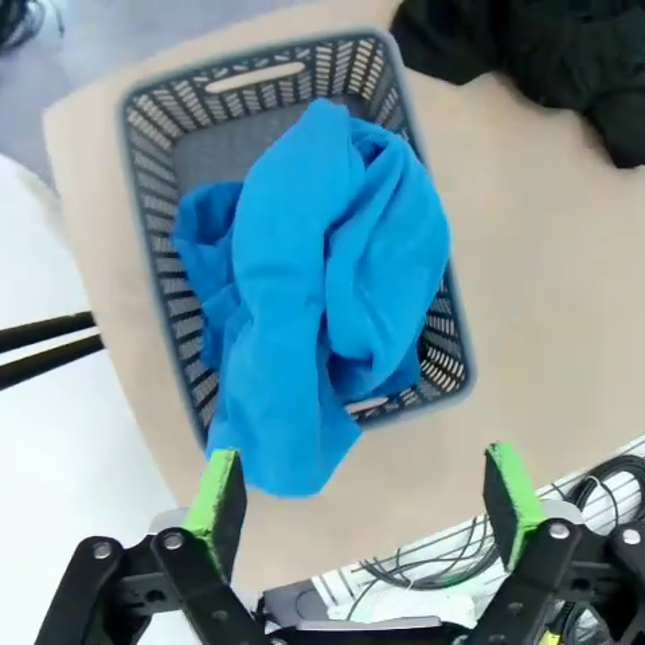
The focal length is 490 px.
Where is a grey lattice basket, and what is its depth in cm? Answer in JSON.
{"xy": [198, 124], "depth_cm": 41.1}
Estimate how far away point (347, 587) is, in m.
0.673
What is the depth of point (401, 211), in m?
0.277
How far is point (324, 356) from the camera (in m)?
0.286
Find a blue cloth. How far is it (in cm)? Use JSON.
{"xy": [315, 261], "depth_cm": 25.4}
